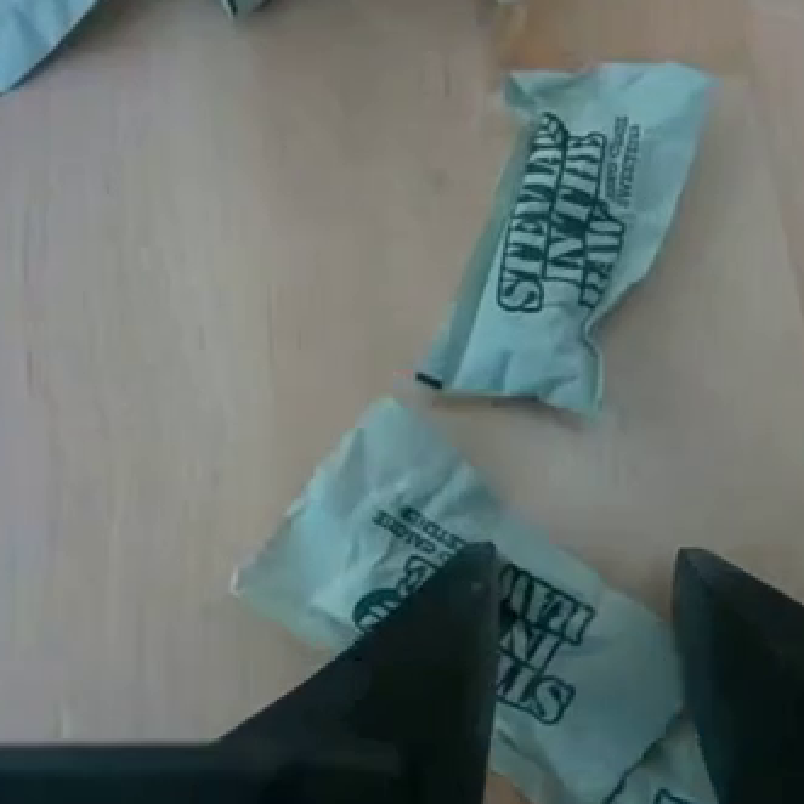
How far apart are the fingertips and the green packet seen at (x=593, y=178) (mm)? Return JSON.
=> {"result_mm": 60}
